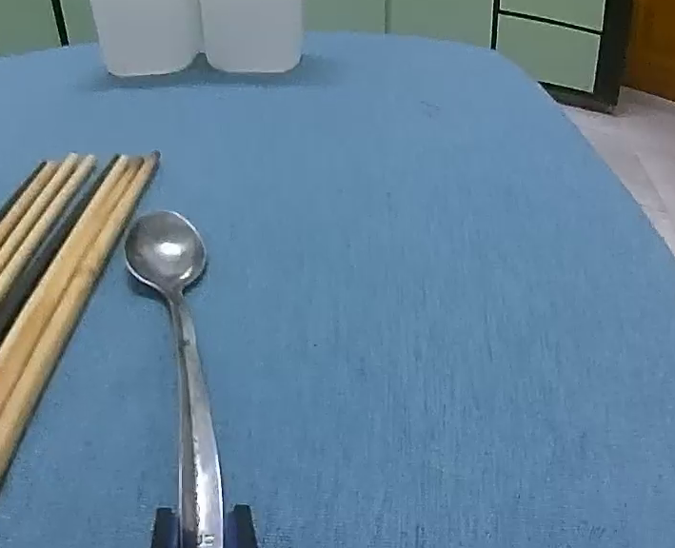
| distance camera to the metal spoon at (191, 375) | 5.9 in |
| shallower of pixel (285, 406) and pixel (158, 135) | pixel (285, 406) |
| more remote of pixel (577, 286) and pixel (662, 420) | pixel (577, 286) |
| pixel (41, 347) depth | 6.3 in |
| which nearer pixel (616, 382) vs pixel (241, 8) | pixel (616, 382) |
